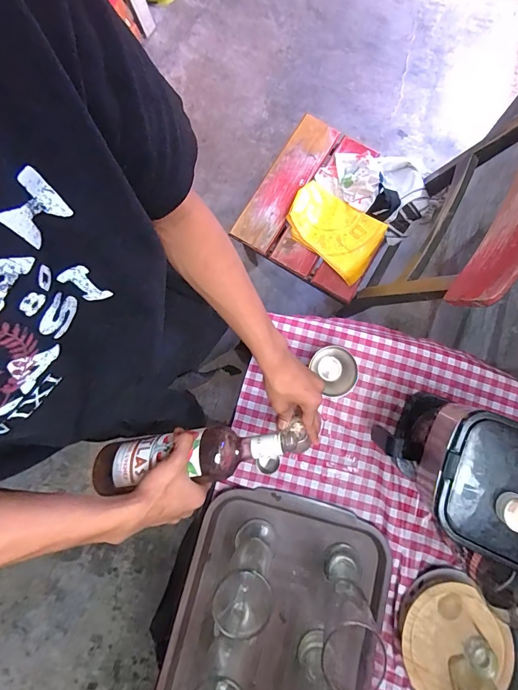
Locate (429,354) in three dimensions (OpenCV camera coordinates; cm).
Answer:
(30.3, 1.1, 61.2)

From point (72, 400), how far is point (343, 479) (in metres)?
0.446

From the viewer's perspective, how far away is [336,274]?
891mm

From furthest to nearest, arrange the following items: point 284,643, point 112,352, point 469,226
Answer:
1. point 469,226
2. point 284,643
3. point 112,352

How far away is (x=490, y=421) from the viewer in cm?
37.1

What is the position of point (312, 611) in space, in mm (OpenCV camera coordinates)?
(93, 403, 643)

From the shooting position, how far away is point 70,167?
212 millimetres

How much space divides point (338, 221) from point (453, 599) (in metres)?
0.745

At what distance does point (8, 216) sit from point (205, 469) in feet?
1.353

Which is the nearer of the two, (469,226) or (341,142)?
(341,142)

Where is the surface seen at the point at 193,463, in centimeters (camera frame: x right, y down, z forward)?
(-7.9, 14.7, 53.2)

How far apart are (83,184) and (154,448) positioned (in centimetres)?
40.7

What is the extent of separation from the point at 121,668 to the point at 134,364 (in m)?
1.375

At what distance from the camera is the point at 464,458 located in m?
0.374

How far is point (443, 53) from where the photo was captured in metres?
1.168

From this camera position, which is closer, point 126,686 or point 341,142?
point 341,142

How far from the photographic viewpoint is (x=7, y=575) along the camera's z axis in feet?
4.634

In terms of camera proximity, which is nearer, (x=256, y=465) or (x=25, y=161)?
(x=25, y=161)

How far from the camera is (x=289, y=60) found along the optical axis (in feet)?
4.249

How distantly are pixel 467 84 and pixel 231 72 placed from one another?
967 millimetres

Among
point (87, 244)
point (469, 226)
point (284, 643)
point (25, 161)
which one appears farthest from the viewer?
point (469, 226)

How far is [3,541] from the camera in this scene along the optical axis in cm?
41.0

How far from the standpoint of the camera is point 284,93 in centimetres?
132.2
